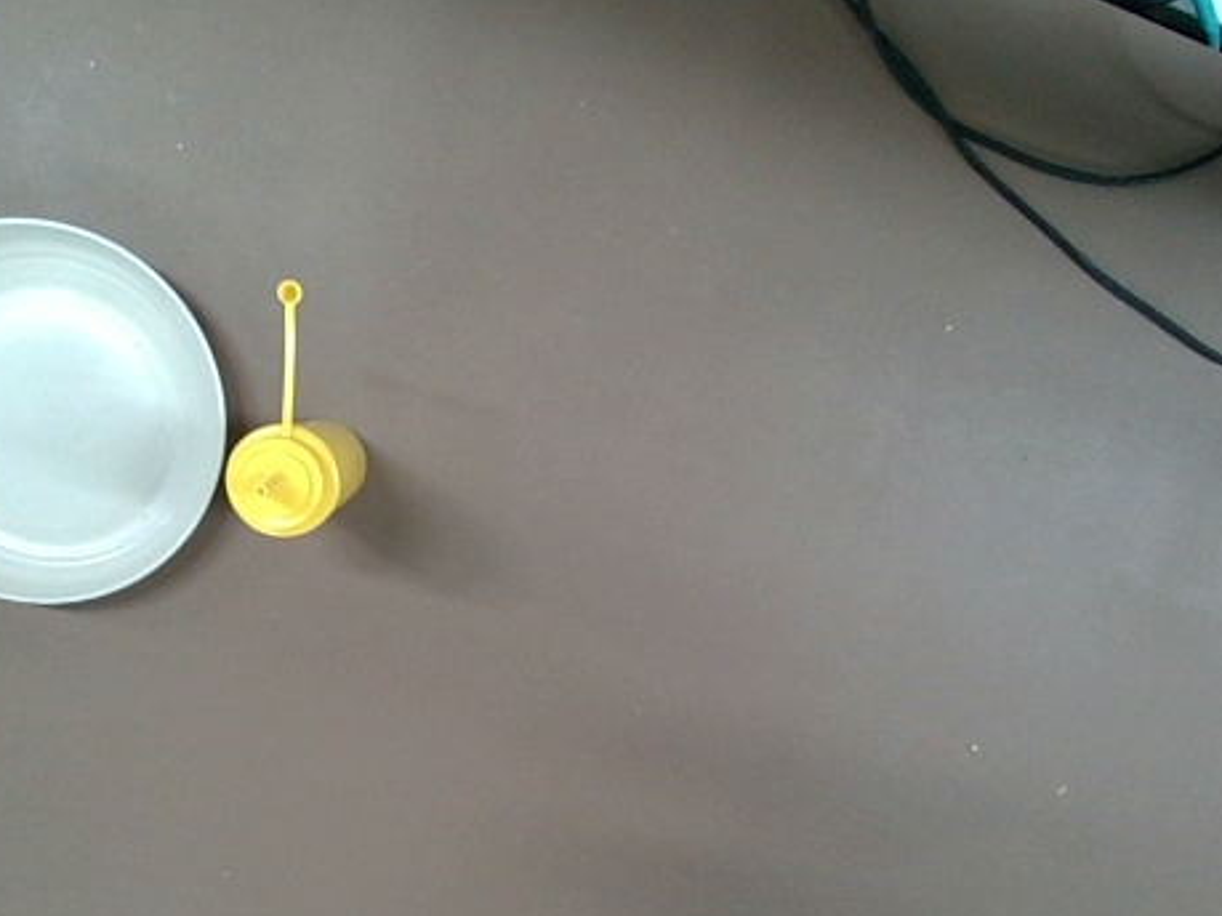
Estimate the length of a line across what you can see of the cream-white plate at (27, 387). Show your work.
Physical span ≈ 19.8 cm
Edge pixels: (31, 219), (31, 600)
Apparent span = 600 - 219 = 381 px
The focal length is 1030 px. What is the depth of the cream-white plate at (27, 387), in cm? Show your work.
Depth = focal length · physical span / apparent span = 1030 · 19.8 / 381 = 53.5 cm
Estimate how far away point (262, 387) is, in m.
0.562
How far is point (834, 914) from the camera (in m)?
0.636
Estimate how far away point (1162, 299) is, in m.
0.583
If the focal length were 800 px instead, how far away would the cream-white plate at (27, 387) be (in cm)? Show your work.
Depth = focal length · physical span / apparent span = 800 · 19.8 / 381 = 41.6 cm
